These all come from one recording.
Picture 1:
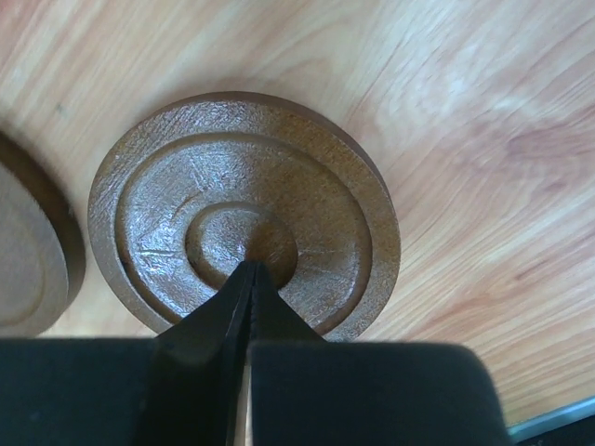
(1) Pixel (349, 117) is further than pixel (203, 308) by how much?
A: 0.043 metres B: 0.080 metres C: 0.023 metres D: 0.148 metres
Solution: C
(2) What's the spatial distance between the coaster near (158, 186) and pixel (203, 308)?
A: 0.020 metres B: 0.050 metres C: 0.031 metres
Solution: B
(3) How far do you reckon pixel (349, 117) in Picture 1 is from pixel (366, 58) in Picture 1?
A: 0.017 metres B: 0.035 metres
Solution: A
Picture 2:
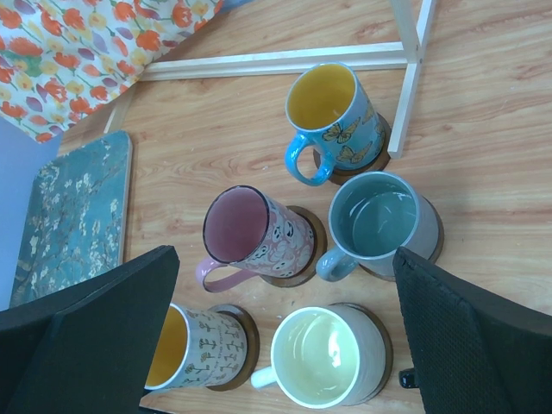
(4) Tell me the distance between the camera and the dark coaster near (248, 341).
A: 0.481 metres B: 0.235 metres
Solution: A
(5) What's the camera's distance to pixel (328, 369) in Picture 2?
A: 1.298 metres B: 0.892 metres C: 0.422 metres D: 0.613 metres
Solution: C
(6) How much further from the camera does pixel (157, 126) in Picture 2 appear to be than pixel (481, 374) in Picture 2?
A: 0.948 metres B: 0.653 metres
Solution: B
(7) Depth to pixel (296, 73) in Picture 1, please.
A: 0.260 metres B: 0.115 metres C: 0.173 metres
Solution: B
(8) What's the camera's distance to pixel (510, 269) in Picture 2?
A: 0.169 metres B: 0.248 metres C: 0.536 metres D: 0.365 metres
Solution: D
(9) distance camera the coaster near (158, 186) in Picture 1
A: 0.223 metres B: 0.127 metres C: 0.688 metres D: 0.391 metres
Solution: B
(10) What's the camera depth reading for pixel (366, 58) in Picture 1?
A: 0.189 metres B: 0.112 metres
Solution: B
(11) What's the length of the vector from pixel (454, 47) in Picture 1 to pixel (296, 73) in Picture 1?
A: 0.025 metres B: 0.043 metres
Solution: B
